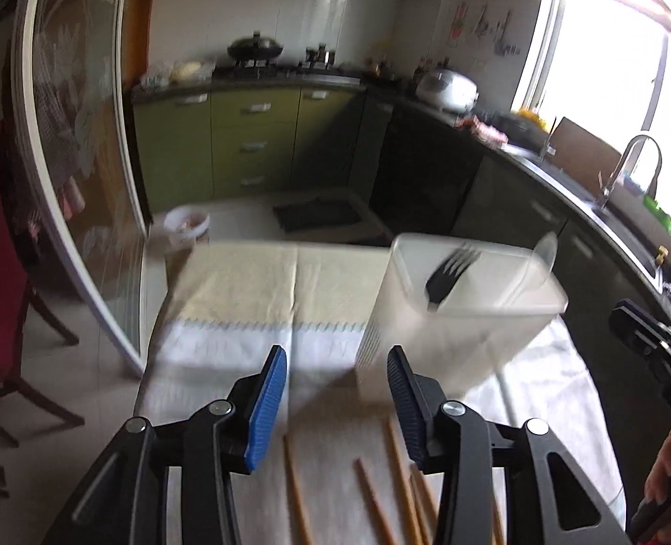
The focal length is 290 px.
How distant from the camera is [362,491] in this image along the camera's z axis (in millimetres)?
196

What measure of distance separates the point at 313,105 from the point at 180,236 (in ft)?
3.162

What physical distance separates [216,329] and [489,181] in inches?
40.05

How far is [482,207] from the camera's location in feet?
3.214

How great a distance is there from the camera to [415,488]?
0.199m

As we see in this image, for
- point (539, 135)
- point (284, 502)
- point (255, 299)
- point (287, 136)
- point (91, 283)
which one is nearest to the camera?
point (284, 502)

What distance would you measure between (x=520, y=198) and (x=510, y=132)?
58.0cm

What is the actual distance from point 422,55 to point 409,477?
2.137 metres

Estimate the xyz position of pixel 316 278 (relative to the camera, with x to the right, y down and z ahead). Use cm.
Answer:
(-2.4, 0.8, 37.0)

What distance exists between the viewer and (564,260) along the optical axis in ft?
2.306

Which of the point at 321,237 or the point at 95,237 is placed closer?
the point at 95,237

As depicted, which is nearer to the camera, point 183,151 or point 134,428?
point 134,428

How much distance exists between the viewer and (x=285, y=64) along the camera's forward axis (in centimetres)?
156.6

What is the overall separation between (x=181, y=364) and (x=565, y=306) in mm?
350

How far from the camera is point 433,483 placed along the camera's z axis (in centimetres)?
20.3

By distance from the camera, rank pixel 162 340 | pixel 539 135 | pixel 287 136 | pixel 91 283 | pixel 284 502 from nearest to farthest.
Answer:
pixel 284 502
pixel 162 340
pixel 91 283
pixel 539 135
pixel 287 136

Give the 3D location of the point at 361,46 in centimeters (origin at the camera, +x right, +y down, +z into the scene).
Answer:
(18.6, -166.4, 164.6)

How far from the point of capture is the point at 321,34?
4.882ft

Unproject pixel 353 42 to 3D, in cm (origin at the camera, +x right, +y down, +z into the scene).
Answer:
(12.5, -166.2, 160.3)

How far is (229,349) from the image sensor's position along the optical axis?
278 millimetres

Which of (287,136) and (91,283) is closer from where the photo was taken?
(91,283)

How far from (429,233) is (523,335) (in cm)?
117.2

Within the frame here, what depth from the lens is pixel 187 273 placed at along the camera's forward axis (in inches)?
13.38
